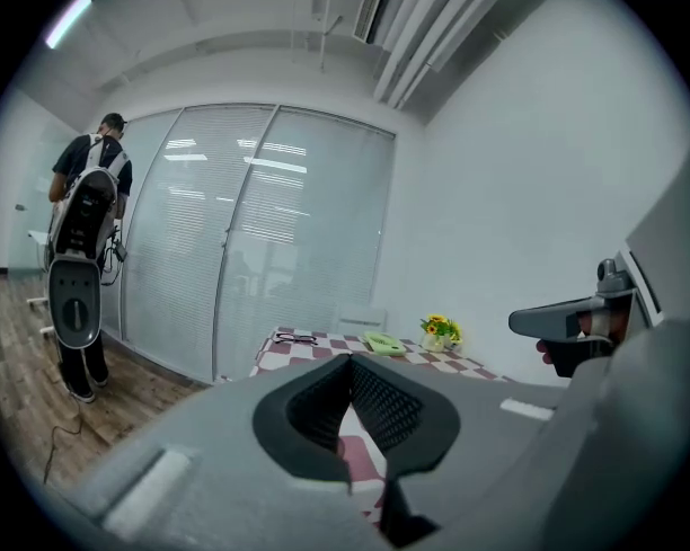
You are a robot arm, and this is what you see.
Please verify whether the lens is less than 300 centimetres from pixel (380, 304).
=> Yes.
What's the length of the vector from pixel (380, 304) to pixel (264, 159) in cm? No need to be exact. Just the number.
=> 141
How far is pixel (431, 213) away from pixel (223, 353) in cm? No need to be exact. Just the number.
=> 181
